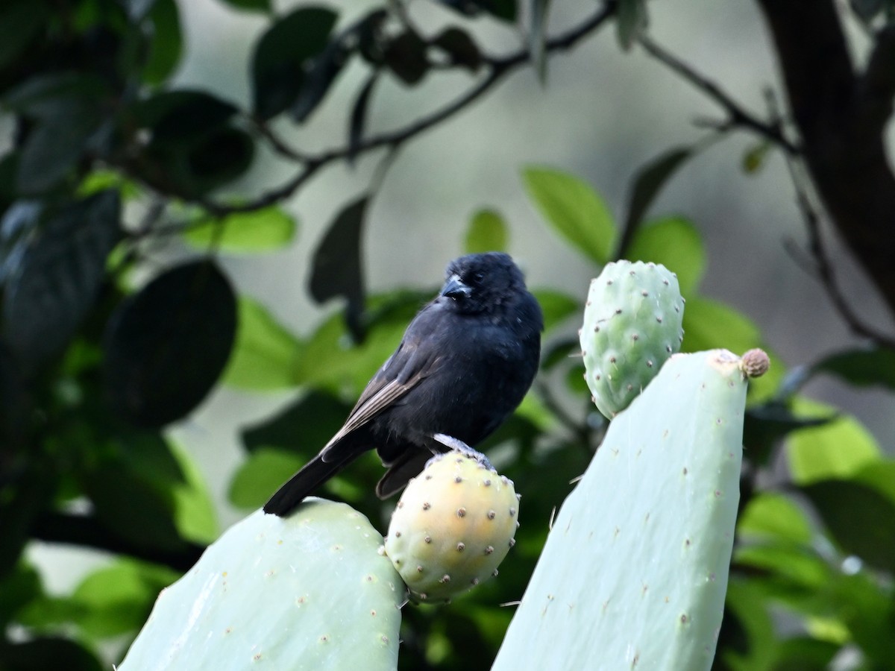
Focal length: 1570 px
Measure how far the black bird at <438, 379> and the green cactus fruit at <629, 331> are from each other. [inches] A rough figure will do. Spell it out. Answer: four inches
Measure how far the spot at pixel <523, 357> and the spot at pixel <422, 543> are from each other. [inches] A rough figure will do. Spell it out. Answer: four inches
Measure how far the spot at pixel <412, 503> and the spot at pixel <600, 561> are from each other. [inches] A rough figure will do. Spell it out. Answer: three inches
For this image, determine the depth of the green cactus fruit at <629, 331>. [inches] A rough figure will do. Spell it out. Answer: twenty-five inches
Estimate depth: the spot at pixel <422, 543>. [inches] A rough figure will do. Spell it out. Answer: twenty-five inches
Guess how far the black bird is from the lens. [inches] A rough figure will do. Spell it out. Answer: twenty-seven inches
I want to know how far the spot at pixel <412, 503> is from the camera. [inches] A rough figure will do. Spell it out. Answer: twenty-five inches
